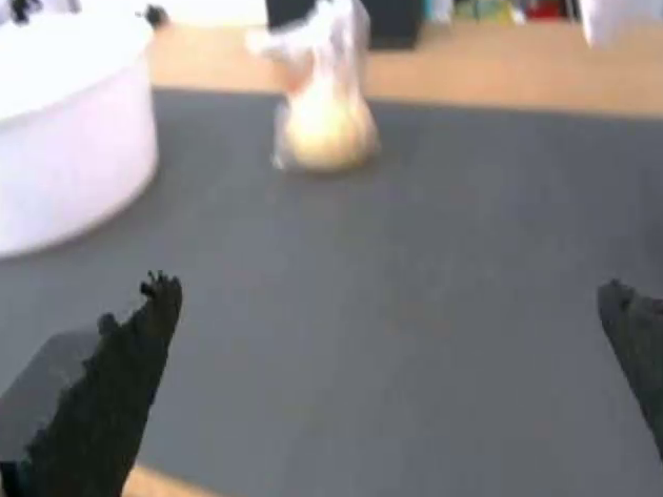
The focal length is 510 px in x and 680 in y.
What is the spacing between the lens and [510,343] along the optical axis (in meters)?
0.28

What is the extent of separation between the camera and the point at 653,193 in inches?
14.52

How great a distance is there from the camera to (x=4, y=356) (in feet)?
1.08

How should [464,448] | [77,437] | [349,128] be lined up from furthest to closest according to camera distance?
[349,128], [464,448], [77,437]

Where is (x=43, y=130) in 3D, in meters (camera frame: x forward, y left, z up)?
(0.363, 0.196, 0.059)

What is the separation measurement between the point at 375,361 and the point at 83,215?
0.25 meters

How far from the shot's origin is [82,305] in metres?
0.35

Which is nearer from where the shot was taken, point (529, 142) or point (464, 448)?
point (464, 448)

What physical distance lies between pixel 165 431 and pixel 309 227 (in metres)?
0.16

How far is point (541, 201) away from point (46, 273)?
1.210 ft

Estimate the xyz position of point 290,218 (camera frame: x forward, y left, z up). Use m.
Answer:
(0.400, 0.030, 0.016)

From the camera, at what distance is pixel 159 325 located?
109 millimetres

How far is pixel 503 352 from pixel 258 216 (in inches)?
8.23

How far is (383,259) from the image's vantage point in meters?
0.35

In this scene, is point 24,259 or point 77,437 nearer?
point 77,437

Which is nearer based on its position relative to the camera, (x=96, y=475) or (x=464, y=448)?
(x=96, y=475)

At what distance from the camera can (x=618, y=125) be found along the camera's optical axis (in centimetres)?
44.9

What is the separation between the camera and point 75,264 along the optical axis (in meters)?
0.39

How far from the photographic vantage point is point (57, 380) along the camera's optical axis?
82 mm

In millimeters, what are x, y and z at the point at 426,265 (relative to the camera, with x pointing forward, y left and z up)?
(341, -64, -9)

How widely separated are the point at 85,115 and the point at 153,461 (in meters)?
0.21

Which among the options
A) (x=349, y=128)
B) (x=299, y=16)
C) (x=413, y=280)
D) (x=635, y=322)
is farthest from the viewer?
(x=299, y=16)

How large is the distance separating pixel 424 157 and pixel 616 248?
0.17 metres
